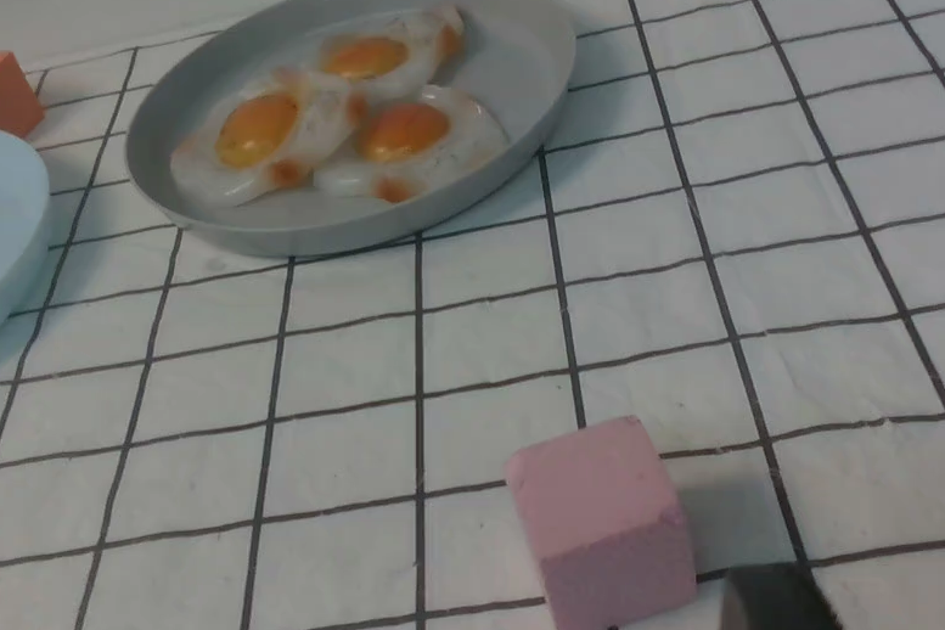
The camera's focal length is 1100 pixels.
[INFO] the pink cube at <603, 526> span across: 3.5 cm.
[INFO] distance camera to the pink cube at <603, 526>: 24.4 cm.
